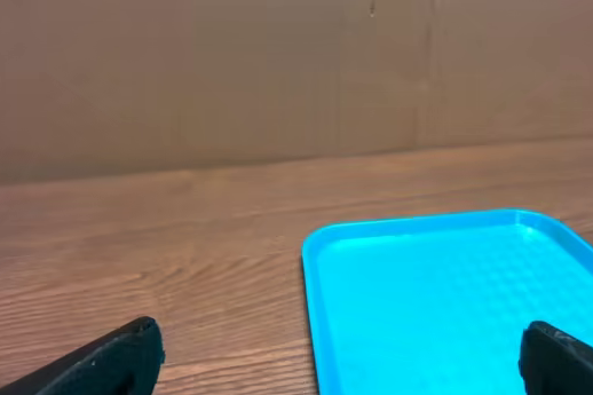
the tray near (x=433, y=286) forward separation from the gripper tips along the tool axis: 8.5 inches.
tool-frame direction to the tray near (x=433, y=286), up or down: Down.
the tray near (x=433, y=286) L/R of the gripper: Right.
